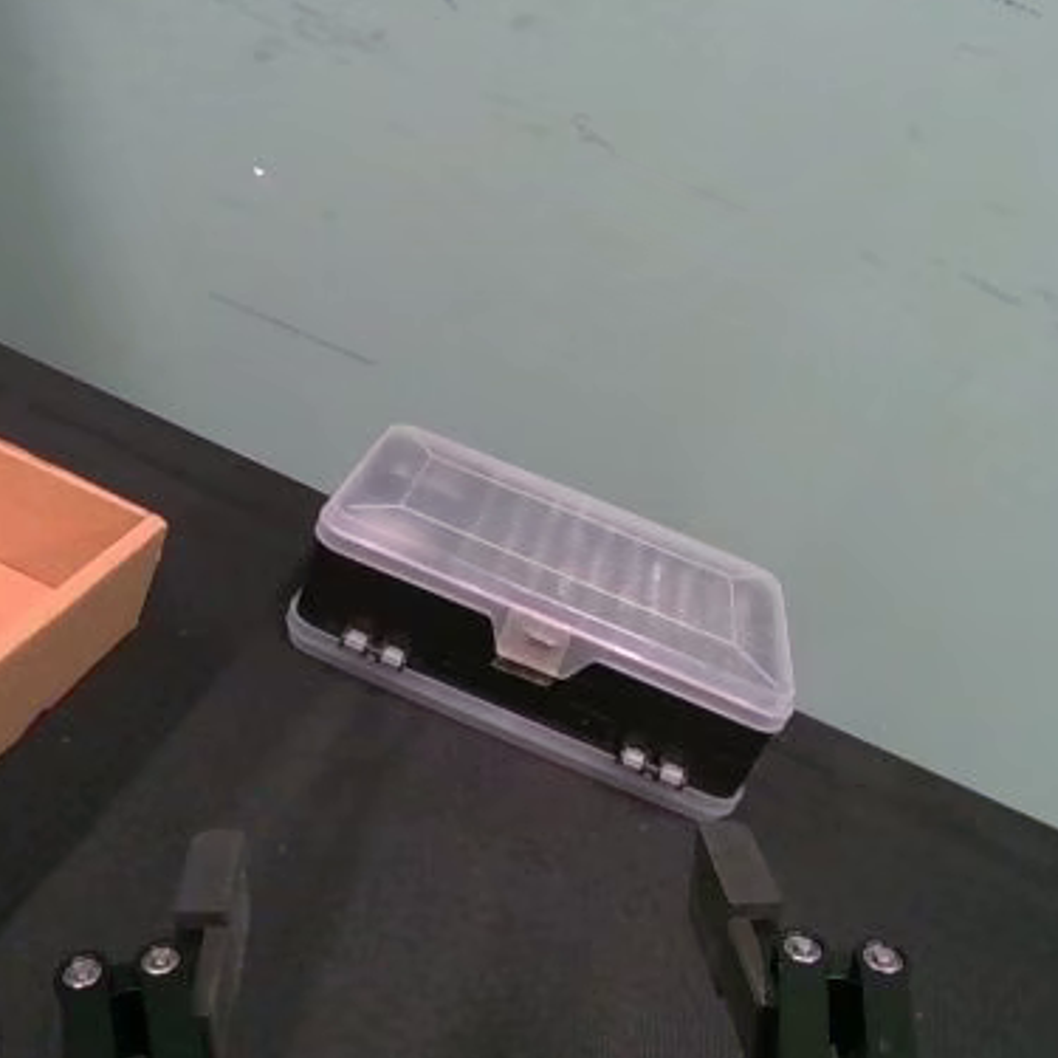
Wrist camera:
### How much length does the box @ x=475, y=585 have? Give it in inches. Digits only.
6.0

